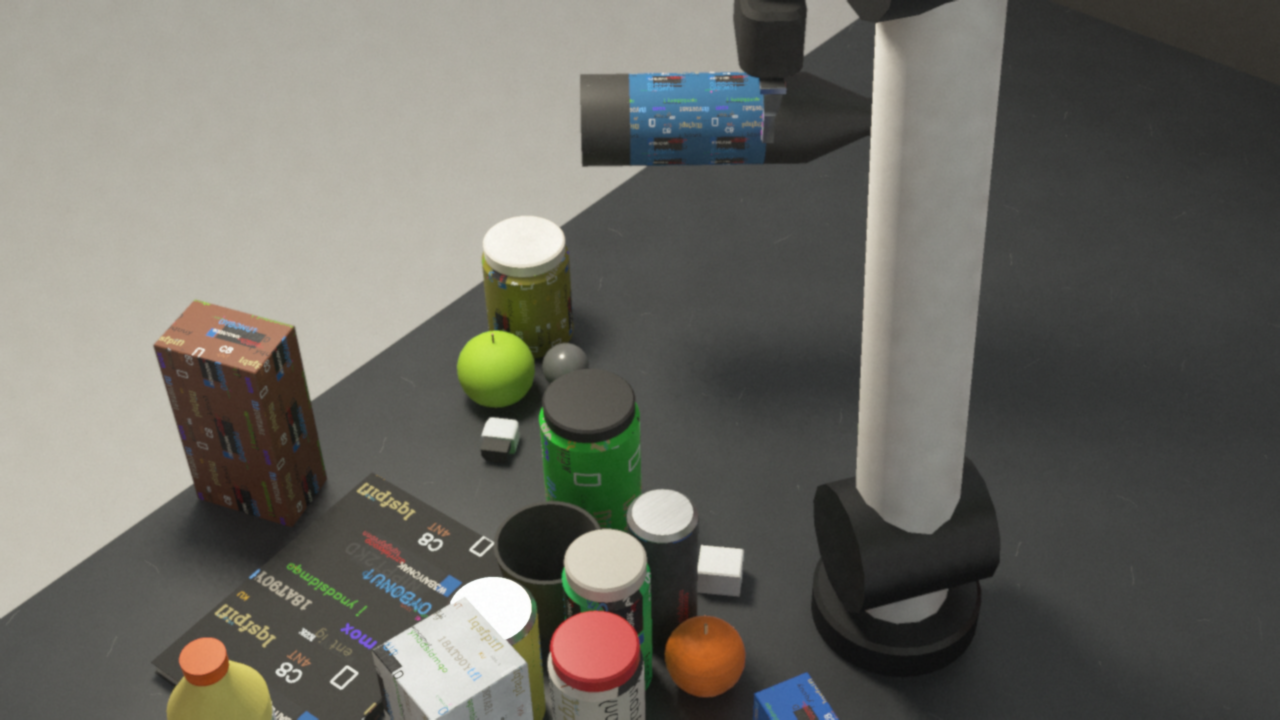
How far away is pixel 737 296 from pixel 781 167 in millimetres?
220

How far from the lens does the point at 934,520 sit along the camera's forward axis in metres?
1.189

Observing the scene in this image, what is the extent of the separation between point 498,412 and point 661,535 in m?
0.333

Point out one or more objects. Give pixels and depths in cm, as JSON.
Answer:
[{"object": "plug", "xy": [499, 439], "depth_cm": 143.7}, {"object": "can", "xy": [668, 557], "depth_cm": 120.9}]

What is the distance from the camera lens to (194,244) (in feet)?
8.893

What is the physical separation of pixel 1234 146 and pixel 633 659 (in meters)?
1.015

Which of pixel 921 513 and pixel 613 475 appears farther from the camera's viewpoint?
pixel 613 475

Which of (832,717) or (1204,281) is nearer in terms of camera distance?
(832,717)

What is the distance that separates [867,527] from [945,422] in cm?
10.6

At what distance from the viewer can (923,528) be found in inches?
46.92

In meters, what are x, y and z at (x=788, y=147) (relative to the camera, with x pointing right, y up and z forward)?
(0.121, 0.173, 1.333)

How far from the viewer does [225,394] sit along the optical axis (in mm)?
1299

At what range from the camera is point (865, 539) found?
1186 millimetres

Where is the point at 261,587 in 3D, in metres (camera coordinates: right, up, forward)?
(-0.306, -0.184, 1.322)

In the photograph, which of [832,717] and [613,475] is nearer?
[832,717]

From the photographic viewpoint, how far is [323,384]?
245.6 centimetres

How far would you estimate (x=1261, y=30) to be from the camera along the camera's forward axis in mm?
1836

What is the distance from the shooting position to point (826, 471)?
1426 mm
